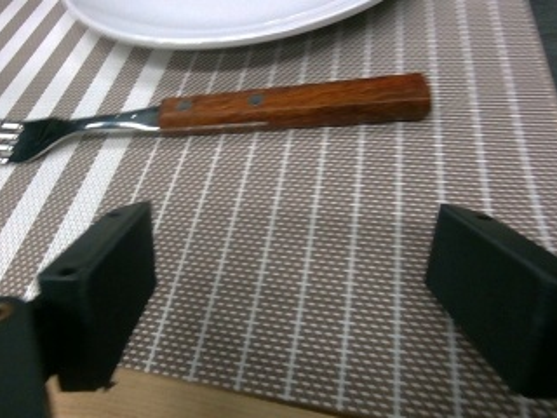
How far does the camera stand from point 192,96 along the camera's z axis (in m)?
0.145

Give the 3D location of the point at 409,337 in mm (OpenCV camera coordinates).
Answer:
(34, 33, 100)

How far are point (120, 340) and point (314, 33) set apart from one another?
15.1 centimetres

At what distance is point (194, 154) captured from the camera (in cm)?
14.0

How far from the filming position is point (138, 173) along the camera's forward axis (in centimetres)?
13.8

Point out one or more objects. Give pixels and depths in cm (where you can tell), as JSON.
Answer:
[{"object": "fork", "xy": [173, 114], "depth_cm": 14.1}, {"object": "round white plate", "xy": [218, 23]}]

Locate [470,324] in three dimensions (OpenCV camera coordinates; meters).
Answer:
(0.039, 0.023, 0.078)

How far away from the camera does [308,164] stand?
0.433ft

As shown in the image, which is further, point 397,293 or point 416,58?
point 416,58

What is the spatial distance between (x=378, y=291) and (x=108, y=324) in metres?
0.071

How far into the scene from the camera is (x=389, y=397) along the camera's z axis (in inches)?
3.65

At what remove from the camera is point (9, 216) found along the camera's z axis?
0.436ft

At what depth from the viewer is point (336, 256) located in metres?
0.113

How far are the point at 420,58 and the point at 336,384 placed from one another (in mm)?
127

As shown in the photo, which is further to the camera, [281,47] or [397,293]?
[281,47]

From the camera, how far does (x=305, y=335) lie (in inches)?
4.01

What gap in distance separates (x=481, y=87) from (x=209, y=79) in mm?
106
